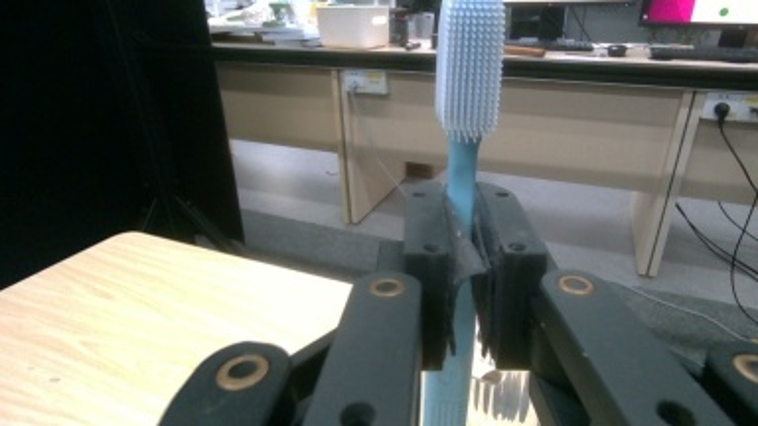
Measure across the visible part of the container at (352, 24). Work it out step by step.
Real span ~ 23.0 cm
Opposite edges: (320, 27), (387, 27)
Span in the image = 387 - 320 = 67 px
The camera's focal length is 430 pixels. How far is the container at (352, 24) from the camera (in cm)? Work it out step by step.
Depth = focal length * real span / span in the image = 430 * 23.0 / 67 = 147.6 cm
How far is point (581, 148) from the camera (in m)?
1.346
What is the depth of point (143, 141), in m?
1.279
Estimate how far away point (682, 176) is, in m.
1.276
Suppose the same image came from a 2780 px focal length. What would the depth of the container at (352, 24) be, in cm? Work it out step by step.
Depth = focal length * real span / span in the image = 2780 * 23.0 / 67 = 954.3 cm
